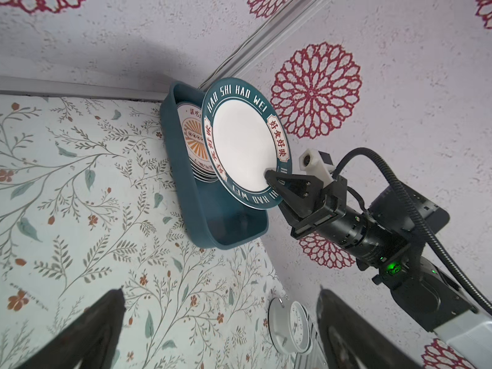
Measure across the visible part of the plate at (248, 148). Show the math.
Physical size ≈ 18.1 cm
Opposite edges: (220, 80), (272, 206)
Apparent size = √((272 − 220)² + (206 − 80)²) = 136 px
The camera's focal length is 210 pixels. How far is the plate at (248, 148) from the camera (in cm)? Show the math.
Depth = focal length × physical size ÷ apparent size = 210 × 18.1 ÷ 136 = 27.9 cm
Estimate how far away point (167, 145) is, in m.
0.440
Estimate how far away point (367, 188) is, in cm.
51.1
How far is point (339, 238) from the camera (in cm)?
29.7
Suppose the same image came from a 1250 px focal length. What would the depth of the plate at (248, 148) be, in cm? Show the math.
Depth = focal length × physical size ÷ apparent size = 1250 × 18.1 ÷ 136 = 166.4 cm
